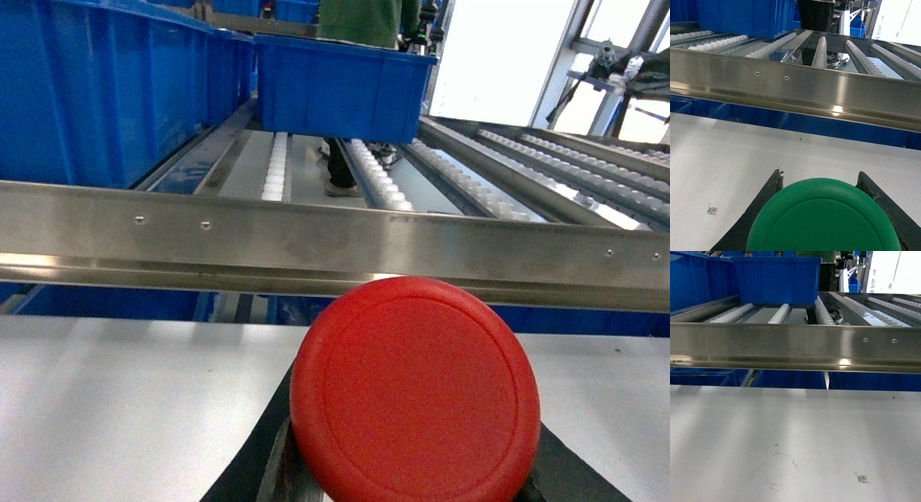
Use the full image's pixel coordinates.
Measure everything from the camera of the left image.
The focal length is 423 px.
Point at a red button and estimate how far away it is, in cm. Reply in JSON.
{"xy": [416, 394], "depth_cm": 6.4}
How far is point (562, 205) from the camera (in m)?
0.545
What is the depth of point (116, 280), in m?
0.388
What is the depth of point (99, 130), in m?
0.352
